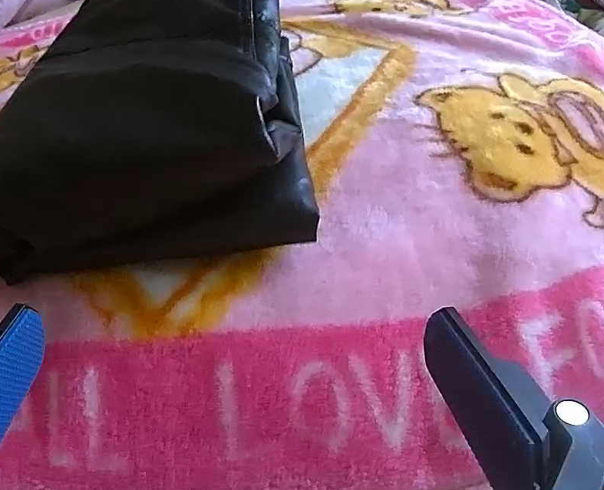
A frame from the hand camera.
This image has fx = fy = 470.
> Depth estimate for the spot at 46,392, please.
From the viewpoint of this photo, the spot at 46,392 is 215 millimeters away.
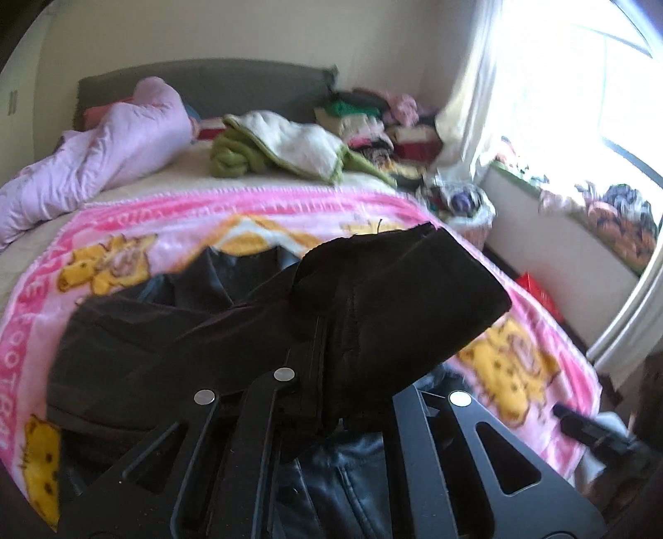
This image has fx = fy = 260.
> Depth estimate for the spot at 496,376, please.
From the viewpoint of this photo, the spot at 496,376 is 284 millimeters away.
